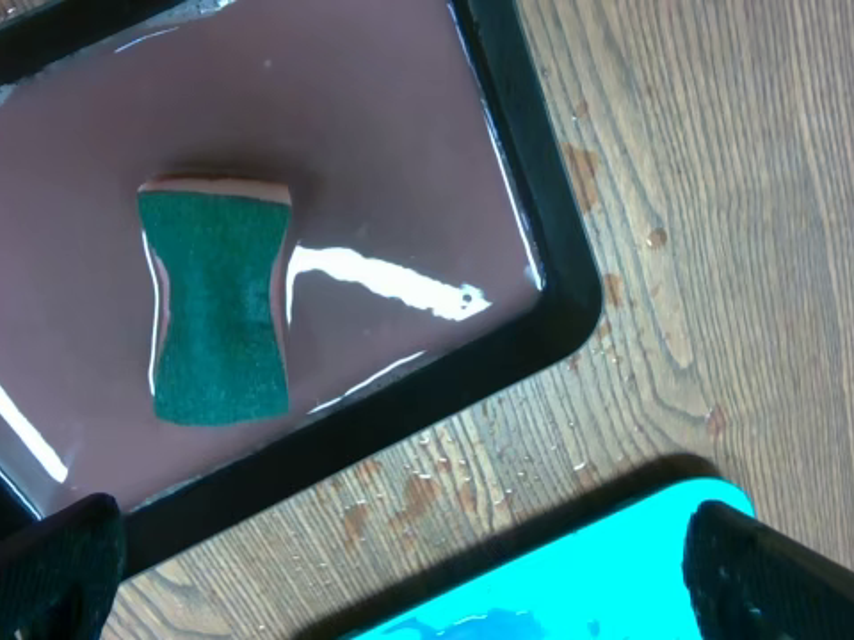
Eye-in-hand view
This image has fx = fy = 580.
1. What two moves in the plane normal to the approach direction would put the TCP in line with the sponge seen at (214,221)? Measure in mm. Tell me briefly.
Approximately 66 mm to the left and 16 mm up.
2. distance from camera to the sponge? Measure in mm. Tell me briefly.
About 200 mm.
